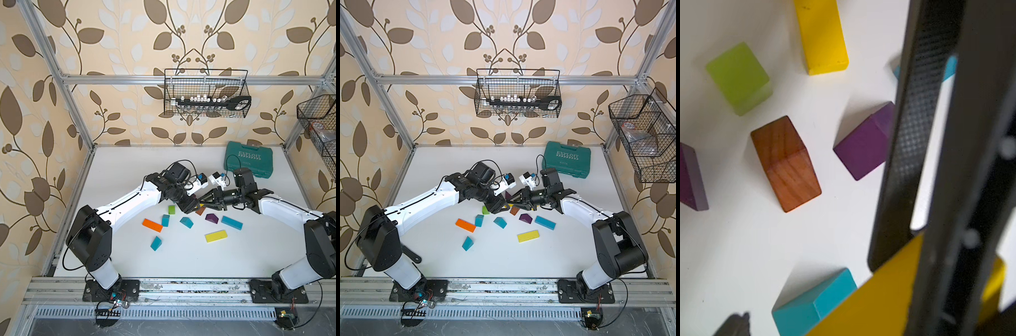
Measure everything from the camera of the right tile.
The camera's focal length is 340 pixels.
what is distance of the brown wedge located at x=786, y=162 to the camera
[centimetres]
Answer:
That's 21.1 centimetres.
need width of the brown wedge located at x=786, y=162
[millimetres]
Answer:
Around 29 millimetres, I'd say.
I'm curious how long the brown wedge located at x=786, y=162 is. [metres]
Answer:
Around 0.057 metres, longest side.
